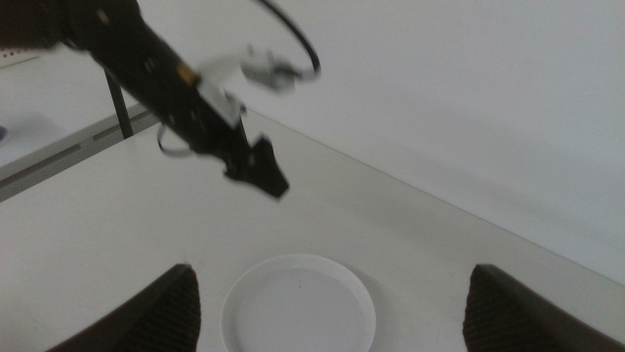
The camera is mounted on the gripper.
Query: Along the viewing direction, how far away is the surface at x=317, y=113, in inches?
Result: about 32.5 in
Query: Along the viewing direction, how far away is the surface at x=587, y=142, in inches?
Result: about 21.3 in
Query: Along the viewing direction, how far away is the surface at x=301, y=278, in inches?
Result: about 23.4 in
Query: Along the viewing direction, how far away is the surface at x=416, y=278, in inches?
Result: about 23.7 in
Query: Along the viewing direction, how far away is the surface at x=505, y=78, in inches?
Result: about 22.3 in
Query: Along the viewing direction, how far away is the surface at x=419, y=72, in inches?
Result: about 25.3 in
